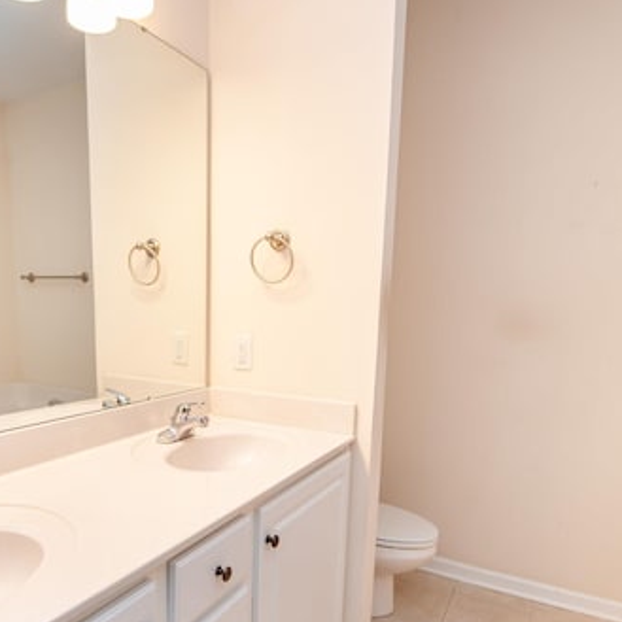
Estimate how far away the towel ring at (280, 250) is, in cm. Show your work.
Endpoints: (272, 230), (272, 285)
Physical span ≈ 17.3 cm
Span in pixels = 285 − 230 = 55 px
Focal length ≈ 510 px
Distance = focal length × physical span ÷ span in pixels = 510 × 17.3 ÷ 55 = 160.4 cm
